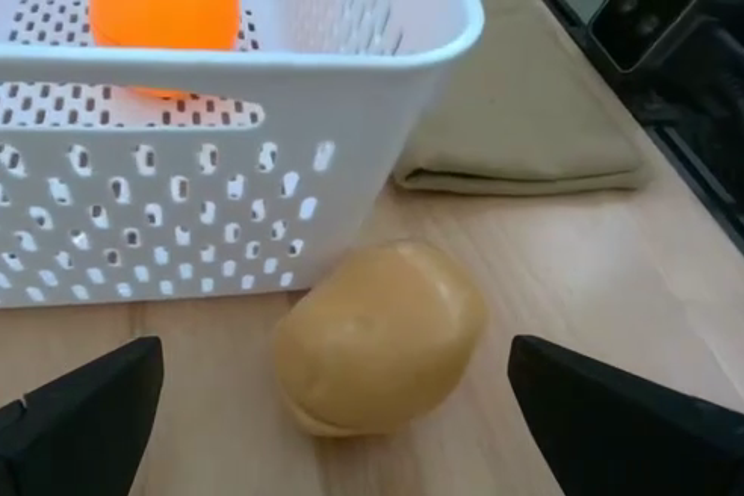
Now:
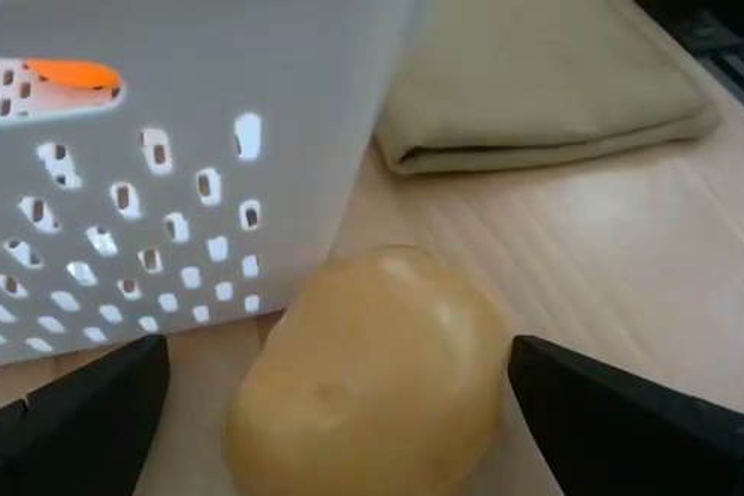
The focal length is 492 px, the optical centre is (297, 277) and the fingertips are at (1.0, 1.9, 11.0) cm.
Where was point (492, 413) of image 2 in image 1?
[463, 362]
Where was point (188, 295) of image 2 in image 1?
[244, 265]
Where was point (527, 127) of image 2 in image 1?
[505, 164]
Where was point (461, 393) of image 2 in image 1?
[451, 342]
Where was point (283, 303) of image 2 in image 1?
[308, 283]
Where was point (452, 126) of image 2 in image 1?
[449, 155]
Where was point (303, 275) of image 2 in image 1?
[327, 260]
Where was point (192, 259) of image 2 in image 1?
[257, 236]
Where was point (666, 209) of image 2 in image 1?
[603, 239]
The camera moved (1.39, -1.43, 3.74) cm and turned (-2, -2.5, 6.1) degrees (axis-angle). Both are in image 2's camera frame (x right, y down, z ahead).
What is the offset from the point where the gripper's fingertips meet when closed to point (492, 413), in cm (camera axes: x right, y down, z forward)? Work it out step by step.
In image 1: (463, 362)
Lens distortion: small
Without the rotation = (463, 362) rotated by (2, 2.5, -6.1) degrees = (494, 326)
Parallax in y = 326 - 413 = -87 px
Pixels from centre = 326 - 277 = 49 px
Depth = (focal length × move down - pixels from centre × move ahead) / parallax = (492 × (-1.43) - 49 × 3.74) / (-87) = (-703.56 - 183.26) / (-87) = -886.82 / (-87) = 10.2 cm
Right of the camera = (x - centre x) × depth / focal length = (492 - 297) × 10.2 / 492 = 4.0 cm
Down from the camera = (y - centre y) × depth / focal length = (413 - 277) × 10.2 / 492 = 2.8 cm
From the fingertips = (right, down, depth) - fingertips = (4.0, 2.8, 10.2) - (1.0, 1.9, 11.0) = (3.0, 0.9, -0.8) cm
Is that point where the fingertips would close? maybe
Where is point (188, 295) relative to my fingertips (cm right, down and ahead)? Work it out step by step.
In image 1: (244, 265)
Lens distortion: small
Without the rotation = (244, 265) rotated by (2, 2.5, -6.1) degrees = (264, 252)
Parallax in x = 264 - 188 = 76 px
Pixels from centre = 264 - 297 = -33 px
Depth = (focal length × move right - pixels from centre × move ahead) / parallax = (492 × 1.39 - (-33) × 3.74) / 76 = (683.88 - (-123.42)) / 76 = 807.3 / 76 = 10.6 cm
Right of the camera = (x - centre x) × depth / focal length = (188 - 297) × 10.6 / 492 = -2.3 cm
Down from the camera = (y - centre y) × depth / focal length = (295 - 277) × 10.6 / 492 = 0.4 cm
From the fingertips = (right, down, depth) - fingertips = (-2.3, 0.4, 10.6) - (1.0, 1.9, 11.0) = (-3.3, -1.5, -0.4) cm
Is that point where the fingertips would close? maybe
